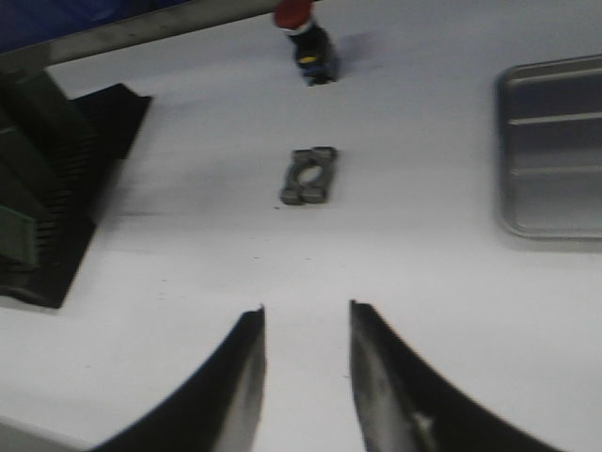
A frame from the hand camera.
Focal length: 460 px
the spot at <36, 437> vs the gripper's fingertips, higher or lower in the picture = lower
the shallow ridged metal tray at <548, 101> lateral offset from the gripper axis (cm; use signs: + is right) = 18.0
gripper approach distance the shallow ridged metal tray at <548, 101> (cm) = 25.6
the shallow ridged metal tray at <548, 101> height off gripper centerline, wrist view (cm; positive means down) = -2.9
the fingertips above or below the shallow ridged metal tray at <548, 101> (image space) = below
